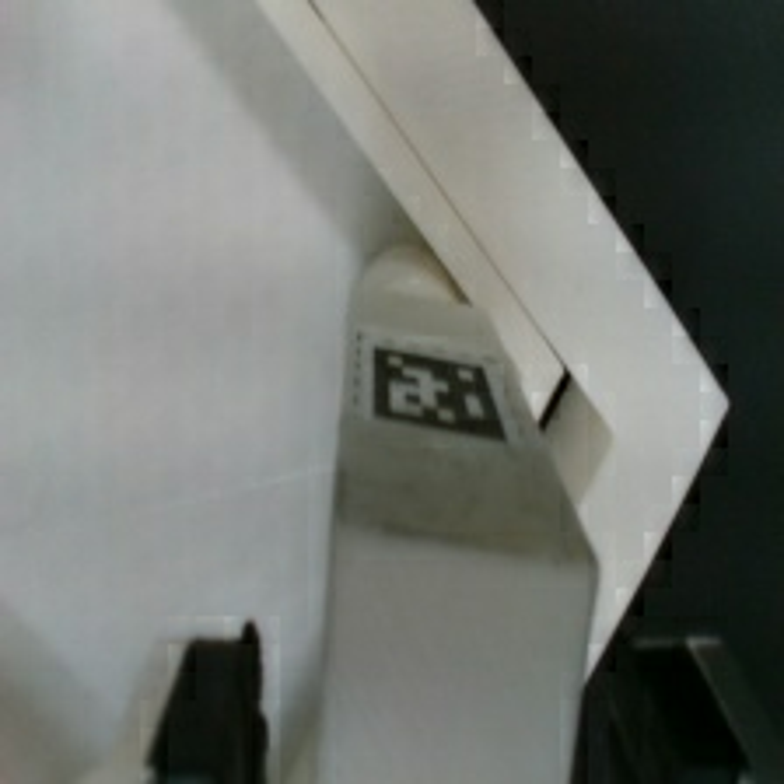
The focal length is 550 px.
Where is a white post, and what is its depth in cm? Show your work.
Location: (449, 579)
Edges: (337, 510), (587, 542)
Size in pixels = sqrt((587 - 337)**2 + (542 - 510)**2) = 252 px
Actual size ~ 2.9 cm
Depth = focal length * actual size / size in pixels = 550 * 2.9 / 252 = 6.3 cm
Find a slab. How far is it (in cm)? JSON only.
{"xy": [141, 316], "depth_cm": 14.9}
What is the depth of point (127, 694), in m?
0.167
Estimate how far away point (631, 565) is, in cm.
13.5
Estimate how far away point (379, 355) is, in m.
0.096
